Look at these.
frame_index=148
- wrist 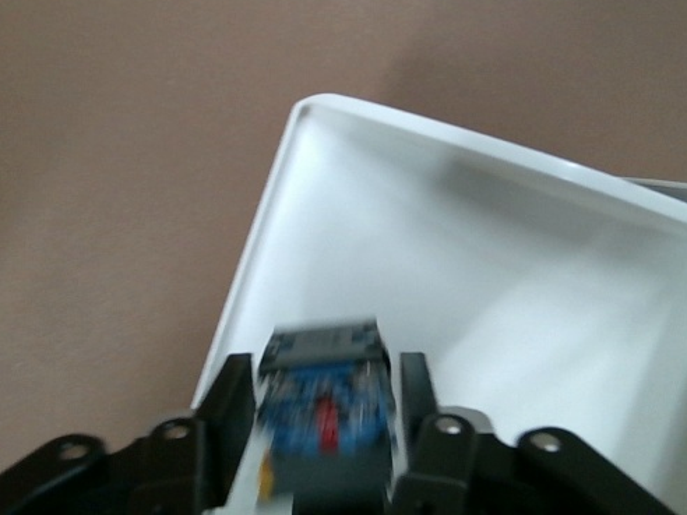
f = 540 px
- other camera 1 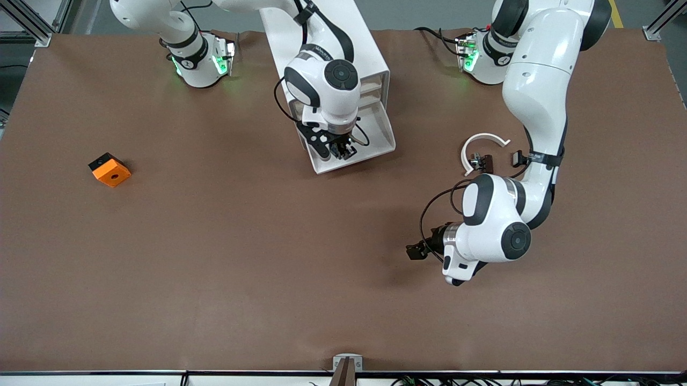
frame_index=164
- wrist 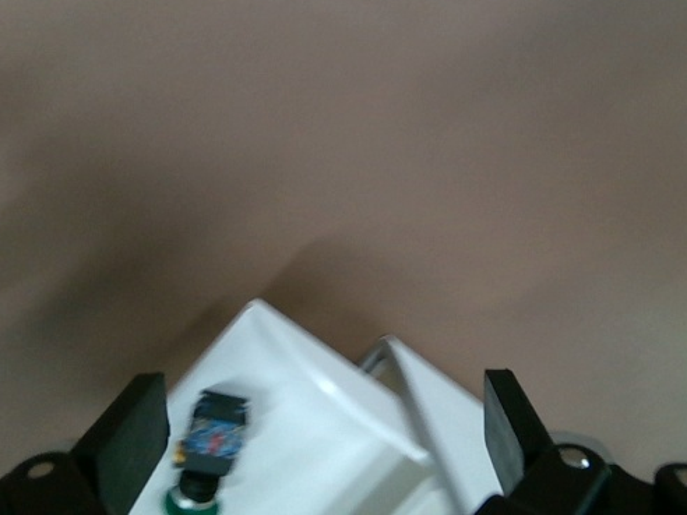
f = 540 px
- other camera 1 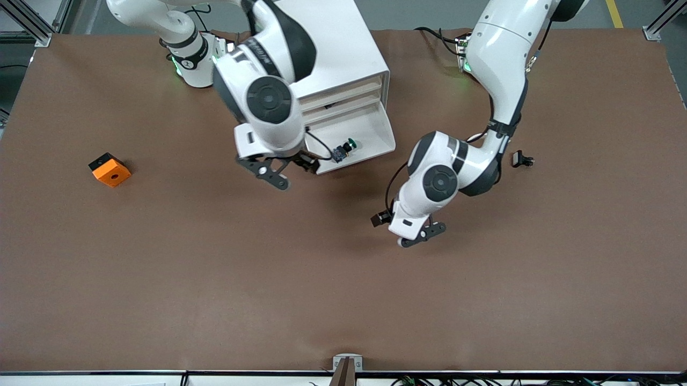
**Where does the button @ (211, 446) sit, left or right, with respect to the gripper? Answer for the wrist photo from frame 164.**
left

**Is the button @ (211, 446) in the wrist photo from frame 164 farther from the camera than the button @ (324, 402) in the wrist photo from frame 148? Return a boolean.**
true

